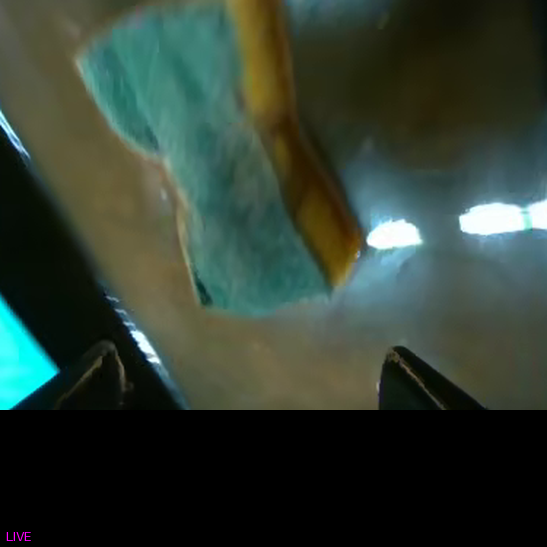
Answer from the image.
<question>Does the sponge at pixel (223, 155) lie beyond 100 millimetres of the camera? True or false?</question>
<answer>true</answer>
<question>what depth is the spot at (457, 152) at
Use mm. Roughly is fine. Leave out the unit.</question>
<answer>139</answer>
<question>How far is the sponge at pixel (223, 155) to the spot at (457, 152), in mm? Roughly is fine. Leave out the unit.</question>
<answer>68</answer>
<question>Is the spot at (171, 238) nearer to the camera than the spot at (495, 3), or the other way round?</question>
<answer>spot at (495, 3)</answer>
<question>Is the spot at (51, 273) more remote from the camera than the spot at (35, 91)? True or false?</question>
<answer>true</answer>
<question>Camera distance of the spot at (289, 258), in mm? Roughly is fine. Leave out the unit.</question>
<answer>139</answer>
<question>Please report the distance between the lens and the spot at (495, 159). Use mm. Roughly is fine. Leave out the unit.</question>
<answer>139</answer>
